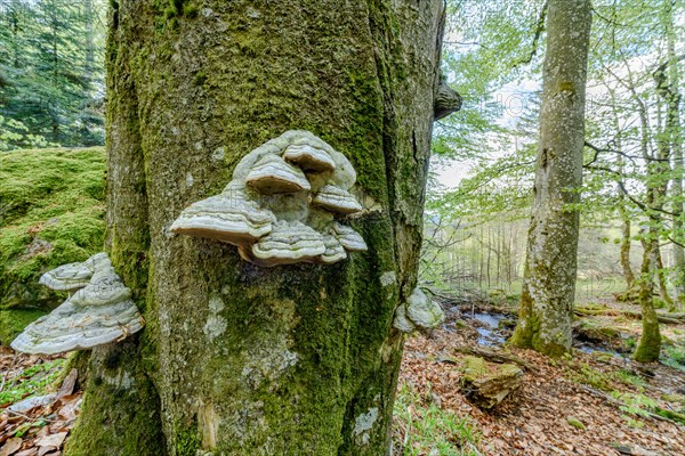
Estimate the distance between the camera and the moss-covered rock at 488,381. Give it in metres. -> Approximately 2.80 m.
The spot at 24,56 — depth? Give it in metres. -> Its depth is about 5.90 m.
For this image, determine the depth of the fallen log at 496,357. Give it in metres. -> About 3.58 m.
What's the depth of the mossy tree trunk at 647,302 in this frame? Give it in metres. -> Roughly 4.00 m.
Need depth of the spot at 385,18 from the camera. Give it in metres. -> That's 1.39 m.
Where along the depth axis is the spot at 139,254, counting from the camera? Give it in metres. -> It's roughly 1.43 m from the lens.
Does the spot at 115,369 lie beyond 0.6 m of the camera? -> Yes
